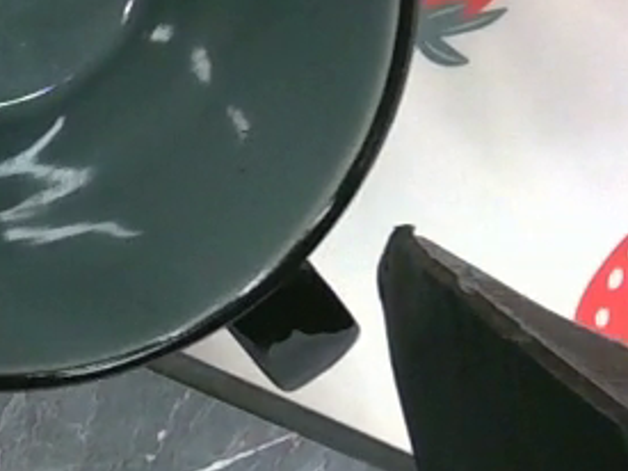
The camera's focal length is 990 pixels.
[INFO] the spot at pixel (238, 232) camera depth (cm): 13.1
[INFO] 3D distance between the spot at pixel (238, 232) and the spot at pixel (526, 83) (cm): 13.8
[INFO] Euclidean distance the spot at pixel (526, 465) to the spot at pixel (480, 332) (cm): 1.6
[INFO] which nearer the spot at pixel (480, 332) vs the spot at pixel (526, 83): spot at pixel (480, 332)
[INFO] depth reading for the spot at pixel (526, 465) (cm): 10.6
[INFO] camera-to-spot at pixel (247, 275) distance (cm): 12.5
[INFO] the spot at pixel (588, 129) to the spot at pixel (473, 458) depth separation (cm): 14.4
